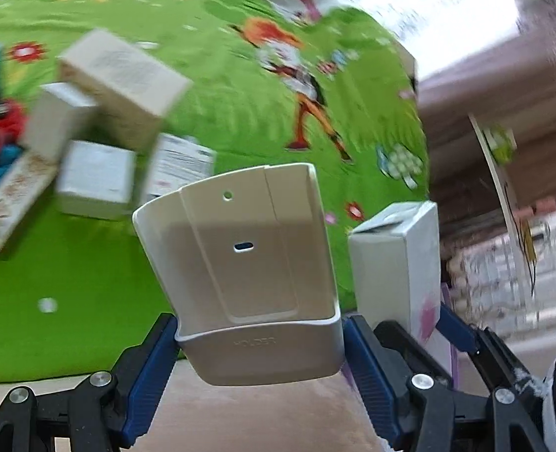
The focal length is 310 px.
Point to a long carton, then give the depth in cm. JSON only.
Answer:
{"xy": [13, 203], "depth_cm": 13.9}

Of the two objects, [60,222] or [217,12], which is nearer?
[60,222]

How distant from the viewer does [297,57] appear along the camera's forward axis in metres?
0.417

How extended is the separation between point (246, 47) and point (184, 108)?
0.528ft

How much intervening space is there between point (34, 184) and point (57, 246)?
4.5 cm

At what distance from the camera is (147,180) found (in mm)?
182

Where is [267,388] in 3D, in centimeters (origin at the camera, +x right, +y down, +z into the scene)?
(-0.6, 10.5, 17.8)

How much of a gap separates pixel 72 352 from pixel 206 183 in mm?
152

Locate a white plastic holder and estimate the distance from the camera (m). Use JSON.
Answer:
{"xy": [245, 262], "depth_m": 0.101}

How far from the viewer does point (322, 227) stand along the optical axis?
94 mm

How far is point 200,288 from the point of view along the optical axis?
0.102 meters

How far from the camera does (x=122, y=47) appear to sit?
17.9 centimetres

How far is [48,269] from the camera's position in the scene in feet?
0.513

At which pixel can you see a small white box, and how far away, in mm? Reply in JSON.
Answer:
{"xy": [54, 126], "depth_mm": 143}

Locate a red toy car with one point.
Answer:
(1,134)

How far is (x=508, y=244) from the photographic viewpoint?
4.339ft

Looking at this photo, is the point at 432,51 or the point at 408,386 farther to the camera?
the point at 432,51

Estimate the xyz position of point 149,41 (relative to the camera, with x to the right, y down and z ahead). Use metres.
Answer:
(-0.131, -0.196, 0.259)

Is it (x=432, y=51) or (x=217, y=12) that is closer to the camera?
(x=217, y=12)

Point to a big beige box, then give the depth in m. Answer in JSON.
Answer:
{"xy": [127, 89], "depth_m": 0.174}

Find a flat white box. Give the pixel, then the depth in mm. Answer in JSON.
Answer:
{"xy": [97, 178], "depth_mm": 164}

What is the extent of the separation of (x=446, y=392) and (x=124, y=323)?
189 mm

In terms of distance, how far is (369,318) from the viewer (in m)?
0.160
